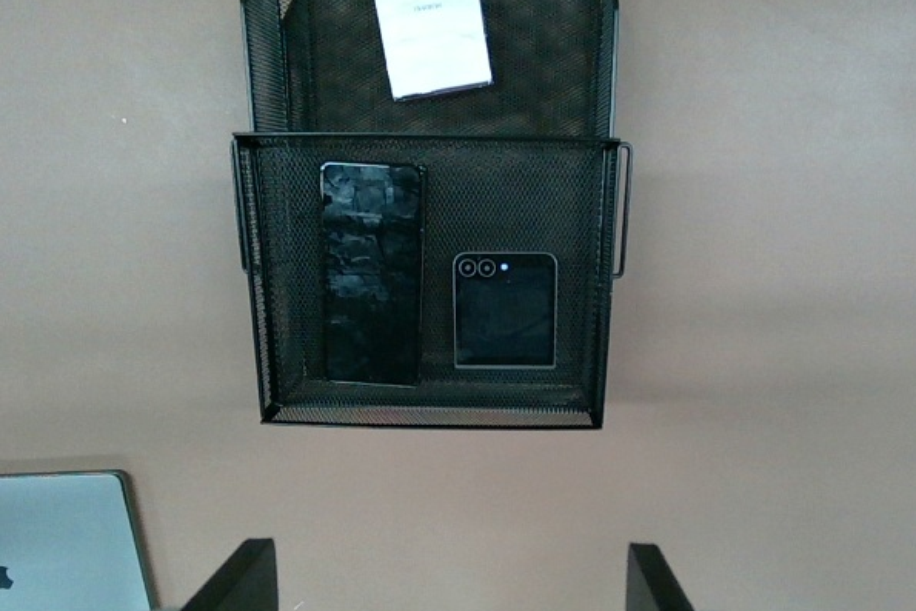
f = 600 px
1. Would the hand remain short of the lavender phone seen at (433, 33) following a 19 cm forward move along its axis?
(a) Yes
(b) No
(a) Yes
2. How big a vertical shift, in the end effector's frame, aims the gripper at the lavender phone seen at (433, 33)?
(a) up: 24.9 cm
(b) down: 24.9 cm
(a) up: 24.9 cm
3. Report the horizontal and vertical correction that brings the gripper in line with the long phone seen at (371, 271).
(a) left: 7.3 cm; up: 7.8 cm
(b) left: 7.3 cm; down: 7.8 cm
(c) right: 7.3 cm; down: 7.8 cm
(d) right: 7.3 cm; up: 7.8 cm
(a) left: 7.3 cm; up: 7.8 cm
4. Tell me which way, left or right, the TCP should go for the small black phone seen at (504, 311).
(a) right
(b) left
(a) right
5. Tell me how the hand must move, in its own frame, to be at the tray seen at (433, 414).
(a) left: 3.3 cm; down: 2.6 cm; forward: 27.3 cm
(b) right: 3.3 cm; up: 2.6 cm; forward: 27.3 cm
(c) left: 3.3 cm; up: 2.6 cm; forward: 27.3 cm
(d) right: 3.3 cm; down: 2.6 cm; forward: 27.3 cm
(a) left: 3.3 cm; down: 2.6 cm; forward: 27.3 cm
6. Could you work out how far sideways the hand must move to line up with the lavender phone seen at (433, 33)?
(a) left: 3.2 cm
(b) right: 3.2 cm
(a) left: 3.2 cm
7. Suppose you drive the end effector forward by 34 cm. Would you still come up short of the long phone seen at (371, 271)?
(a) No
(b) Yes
(a) No
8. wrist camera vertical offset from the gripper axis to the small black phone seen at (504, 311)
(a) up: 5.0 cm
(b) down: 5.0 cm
(a) up: 5.0 cm
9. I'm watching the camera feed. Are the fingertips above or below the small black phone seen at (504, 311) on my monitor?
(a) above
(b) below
(b) below
